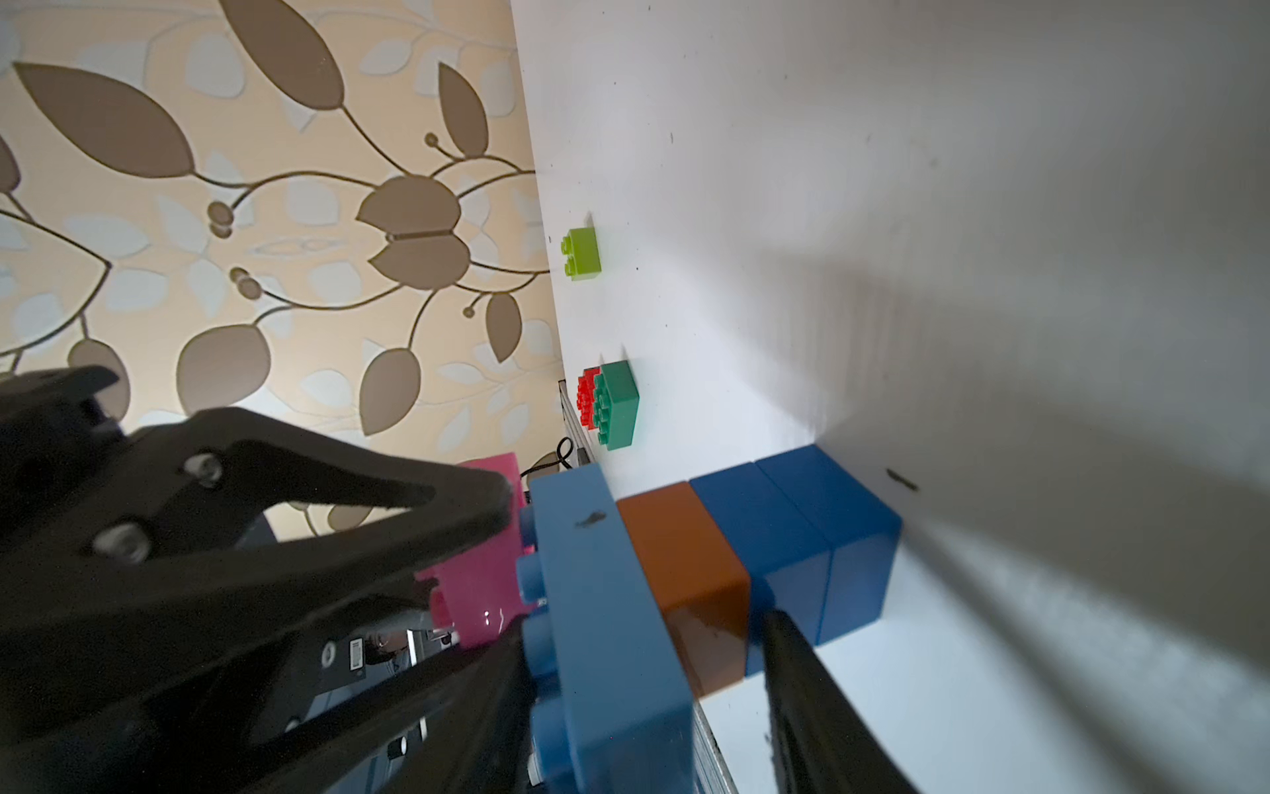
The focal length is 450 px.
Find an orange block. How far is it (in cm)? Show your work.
Pixel: (698, 580)
Endpoints: (656, 600), (741, 565)
Size in the image = sqrt((741 - 656)^2 + (600 - 565)^2) = 92 px
Real size ≈ 1.7 cm
Distance = focal length * real size / size in the image = 450 * 1.7 / 92 = 8.3 cm
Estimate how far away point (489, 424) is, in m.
0.880
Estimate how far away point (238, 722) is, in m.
0.102
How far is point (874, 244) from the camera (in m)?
0.086
